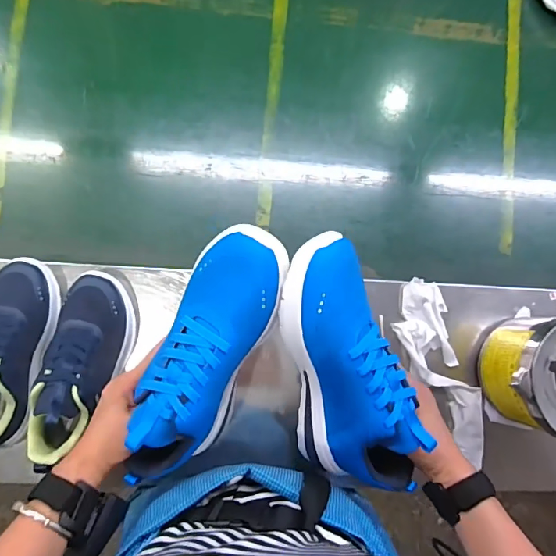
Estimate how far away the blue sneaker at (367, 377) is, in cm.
42.1
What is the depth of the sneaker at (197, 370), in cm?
42.3
